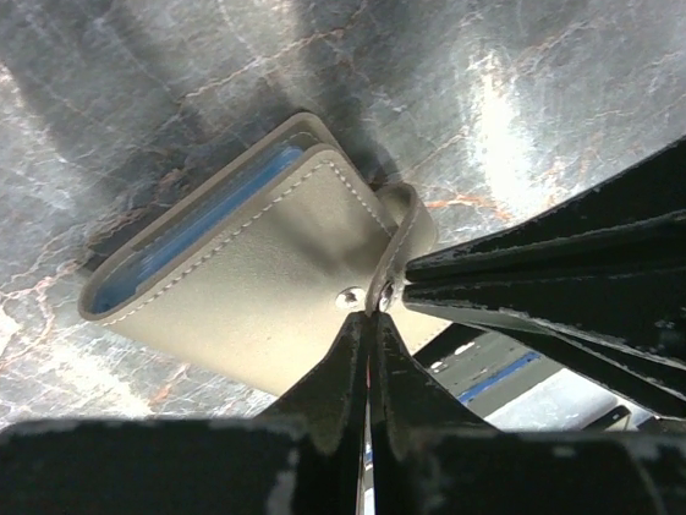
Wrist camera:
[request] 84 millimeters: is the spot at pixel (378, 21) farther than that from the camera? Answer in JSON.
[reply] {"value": true}
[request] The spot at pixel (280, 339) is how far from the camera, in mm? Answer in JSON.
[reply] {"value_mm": 155}
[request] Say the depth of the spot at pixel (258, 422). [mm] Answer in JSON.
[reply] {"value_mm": 34}
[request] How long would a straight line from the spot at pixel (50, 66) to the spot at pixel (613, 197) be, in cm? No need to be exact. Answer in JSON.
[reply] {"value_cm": 11}
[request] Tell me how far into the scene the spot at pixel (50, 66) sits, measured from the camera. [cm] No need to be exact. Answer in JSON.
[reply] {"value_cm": 10}
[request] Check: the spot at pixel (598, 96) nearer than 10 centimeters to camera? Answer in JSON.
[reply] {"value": false}
